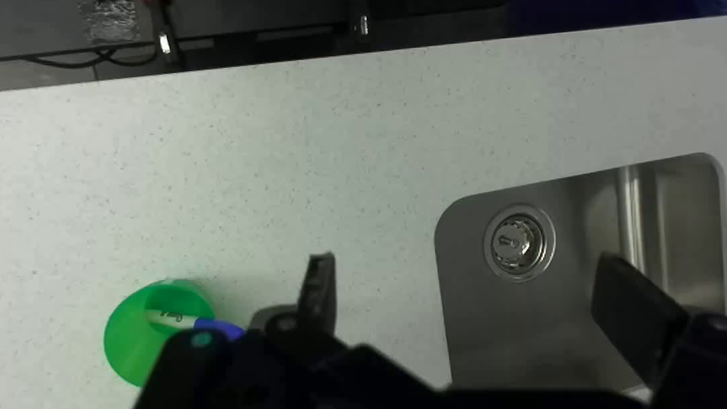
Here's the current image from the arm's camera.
[request] Is the surface at (63, 283) further away from the camera than the surface at (484, 241)?
A) Yes
B) No
[reply] B)
[request] Is the sharpie @ (171, 319) further away from the camera than the surface at (586, 228)?
A) Yes
B) No
[reply] B)
[request] Is the surface at (19, 146) further away from the camera than the surface at (696, 54)?
A) Yes
B) No
[reply] B)
[request] Is the surface at (139, 211) further away from the camera than the surface at (423, 367)?
A) No
B) Yes
[reply] A)
[request] Compute the norm of the vector from the surface at (139, 211) to the sharpie @ (171, 319).
A) 10.0cm
B) 20.9cm
[reply] A)
[request] Give an estimate of the distance between the surface at (696, 54) and the surface at (423, 367).
A) 10.7cm
B) 22.4cm
C) 46.8cm
D) 97.6cm
[reply] C)
[request] Measure the surface at (63, 283) to the surface at (19, 146), straight line.
A) 11.7cm
B) 6.1cm
C) 22.5cm
[reply] A)
